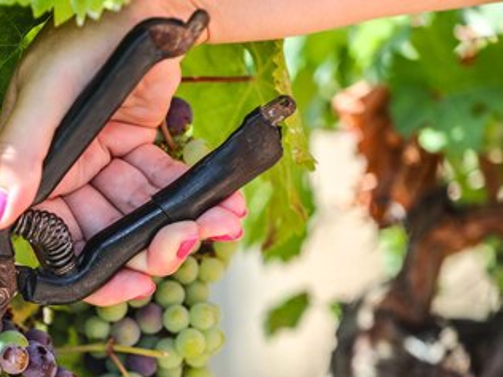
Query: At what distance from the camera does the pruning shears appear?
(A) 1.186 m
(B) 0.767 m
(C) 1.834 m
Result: (B) 0.767 m
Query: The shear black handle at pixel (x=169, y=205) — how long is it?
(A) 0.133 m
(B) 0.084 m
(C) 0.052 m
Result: (A) 0.133 m
